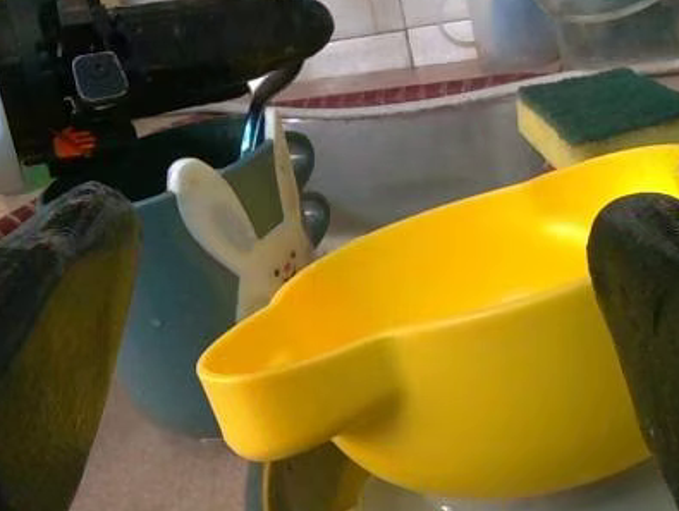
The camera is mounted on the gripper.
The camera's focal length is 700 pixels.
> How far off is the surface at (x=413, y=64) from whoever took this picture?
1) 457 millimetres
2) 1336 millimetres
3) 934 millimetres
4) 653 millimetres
4)
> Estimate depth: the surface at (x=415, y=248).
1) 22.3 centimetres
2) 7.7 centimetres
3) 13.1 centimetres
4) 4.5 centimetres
1)
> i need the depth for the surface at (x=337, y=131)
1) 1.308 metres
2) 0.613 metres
2)
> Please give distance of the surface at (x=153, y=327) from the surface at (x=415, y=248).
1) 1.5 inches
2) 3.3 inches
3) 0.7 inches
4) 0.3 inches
2)
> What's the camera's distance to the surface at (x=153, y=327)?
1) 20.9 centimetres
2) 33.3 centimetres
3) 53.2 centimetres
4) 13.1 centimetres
1)
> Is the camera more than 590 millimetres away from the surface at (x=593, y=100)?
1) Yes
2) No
2)
